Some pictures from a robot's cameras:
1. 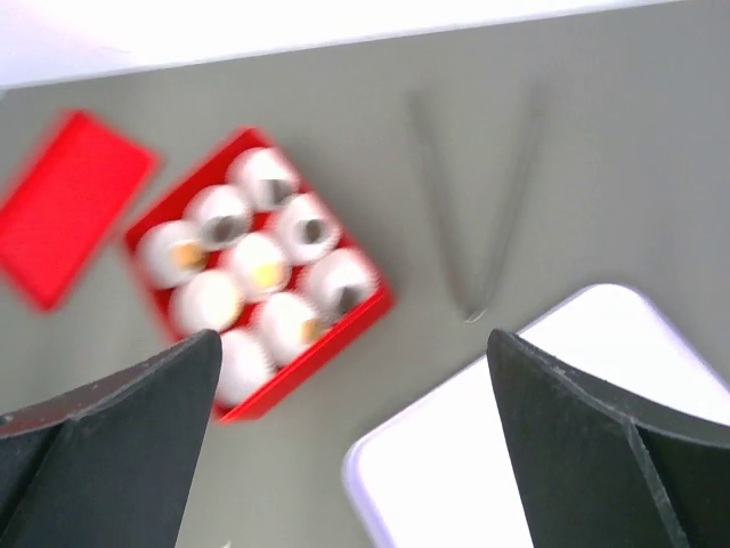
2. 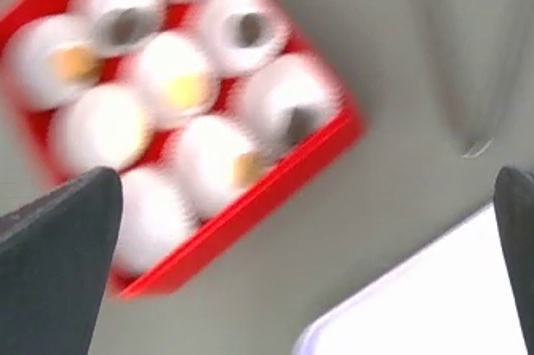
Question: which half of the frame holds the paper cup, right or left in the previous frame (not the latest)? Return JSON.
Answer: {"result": "left"}

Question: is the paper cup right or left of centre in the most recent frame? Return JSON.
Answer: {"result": "left"}

